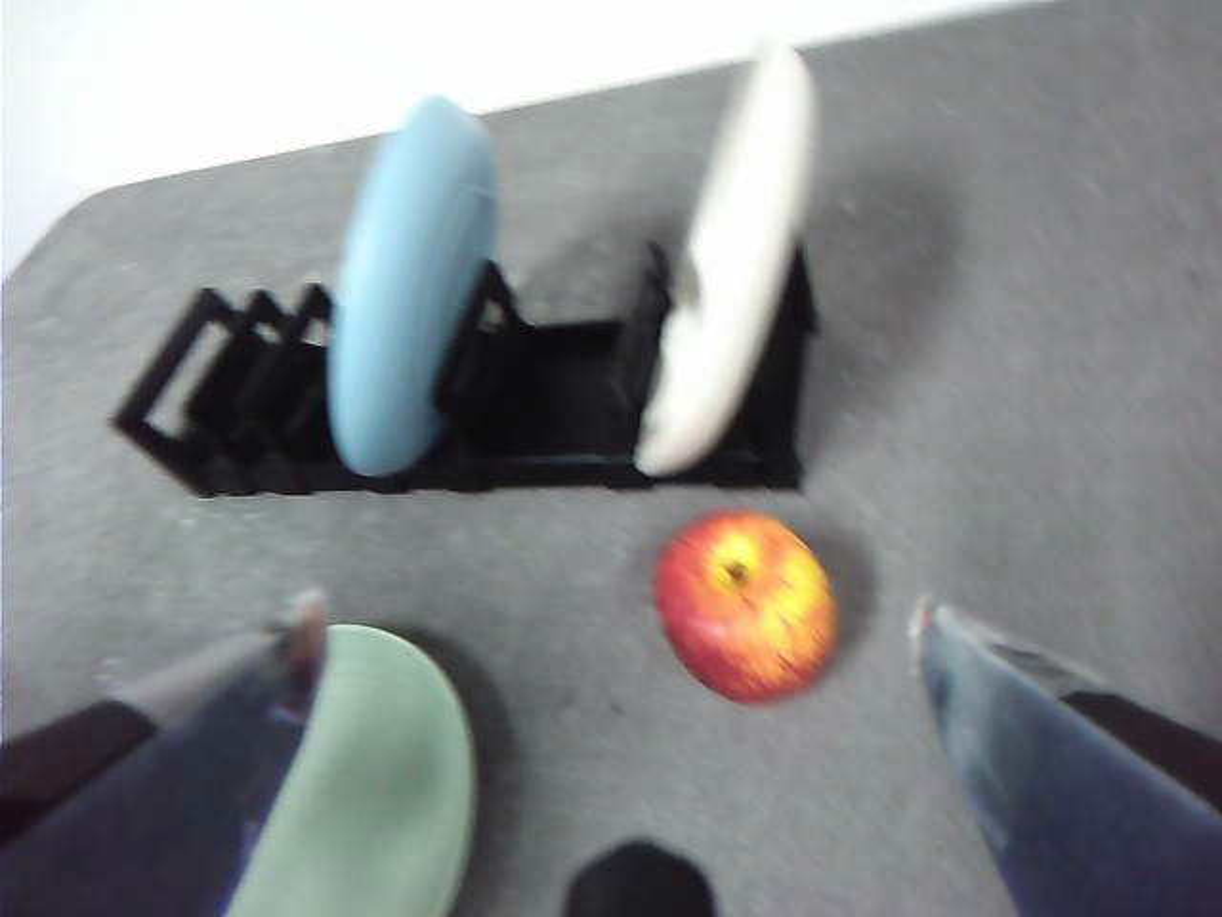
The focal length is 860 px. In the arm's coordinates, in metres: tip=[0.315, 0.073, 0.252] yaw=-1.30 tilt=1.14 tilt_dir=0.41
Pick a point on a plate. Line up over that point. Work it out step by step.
Plate: at (373, 786)
Going straight down, the gripper lands: below the image
Error right in the image ≈ -0.189 m
Error up in the image ≈ 0.088 m
Image right, in the arm's axes = (cos(yaw), sin(yaw)) = (cos(-1.30), sin(-1.30)) = (0.267, -0.964)
Image up, in the arm's axes = (-sin(yaw), cos(yaw)) = (0.964, 0.267)
Move = error right × image right + error up × image up = -0.189 × (0.267, -0.964) + 0.088 × (0.964, 0.267) = (0.034, 0.206) m
Target = tip + move = (0.315, 0.073) + (0.034, 0.206) = (0.349, 0.279) m
Distance to move = √(0.034² + 0.206²) = 0.209 m
Already lined up (within 0.02 m)? 0.209 ≥ 0.02, so no
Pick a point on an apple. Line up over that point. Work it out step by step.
Apple: at (745, 600)
Going straight down, the gripper lands: below the image
Error right in the image ≈ -0.001 m
Error up in the image ≈ 0.110 m
Image right, in the arm's axes = (cos(yaw), sin(yaw)) = (cos(-1.30), sin(-1.30)) = (0.267, -0.964)
Image up, in the arm's axes = (-sin(yaw), cos(yaw)) = (0.964, 0.267)
Move = error right × image right + error up × image up = -0.001 × (0.267, -0.964) + 0.110 × (0.964, 0.267) = (0.106, 0.030) m
Target = tip + move = (0.315, 0.073) + (0.106, 0.030) = (0.421, 0.103) m
Distance to move = √(0.106² + 0.030²) = 0.110 m
Already lined up (within 0.02 m)? 0.110 ≥ 0.02, so no
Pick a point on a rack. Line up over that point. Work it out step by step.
Rack: at (535, 413)
Going straight down, the gripper lands: below the image
Error right in the image ≈ -0.119 m
Error up in the image ≈ 0.293 m
Image right, in the arm's axes = (cos(yaw), sin(yaw)) = (cos(-1.30), sin(-1.30)) = (0.267, -0.964)
Image up, in the arm's axes = (-sin(yaw), cos(yaw)) = (0.964, 0.267)
Move = error right × image right + error up × image up = -0.119 × (0.267, -0.964) + 0.293 × (0.964, 0.267) = (0.251, 0.193) m
Target = tip + move = (0.315, 0.073) + (0.251, 0.193) = (0.566, 0.266) m
Distance to move = √(0.251² + 0.193²) = 0.317 m
Already lined up (within 0.02 m)? 0.317 ≥ 0.02, so no
